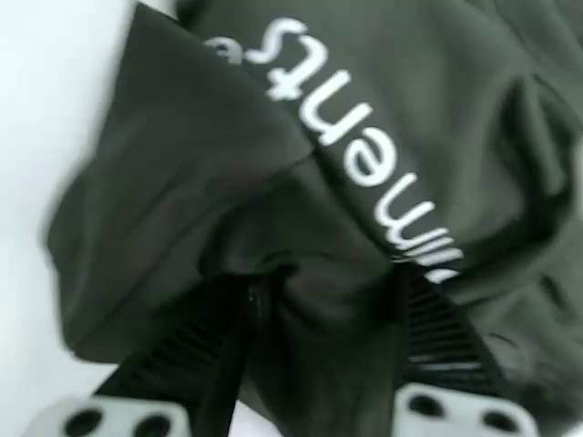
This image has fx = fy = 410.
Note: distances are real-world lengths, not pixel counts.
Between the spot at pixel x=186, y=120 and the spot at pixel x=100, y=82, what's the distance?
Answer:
8.5 cm.
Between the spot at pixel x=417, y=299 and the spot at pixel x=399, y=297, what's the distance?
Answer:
0.5 cm.
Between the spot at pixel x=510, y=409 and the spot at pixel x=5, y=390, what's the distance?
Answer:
20.6 cm.
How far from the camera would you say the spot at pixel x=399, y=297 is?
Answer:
10.9 cm.
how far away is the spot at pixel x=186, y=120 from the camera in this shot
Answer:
9.4 cm.
